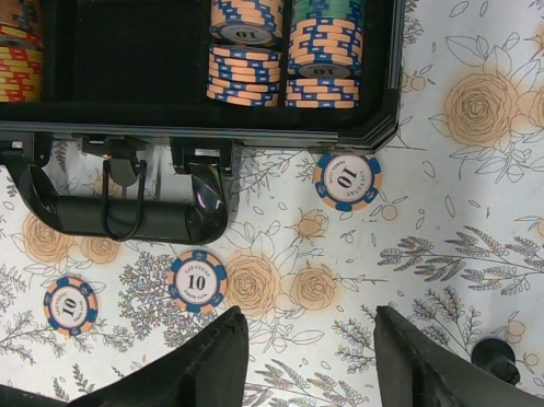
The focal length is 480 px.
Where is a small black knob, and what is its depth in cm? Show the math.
Position in the image: (494, 355)
Edge pixels: (475, 345), (517, 368)
Size in pixels = sqrt((517 - 475)^2 + (368 - 345)^2) = 48 px
True size: about 2.5 cm
Depth = focal length * true size / size in pixels = 480 * 2.5 / 48 = 25.0 cm
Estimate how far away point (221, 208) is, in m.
0.273
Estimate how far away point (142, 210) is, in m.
0.281
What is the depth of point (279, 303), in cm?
29.5
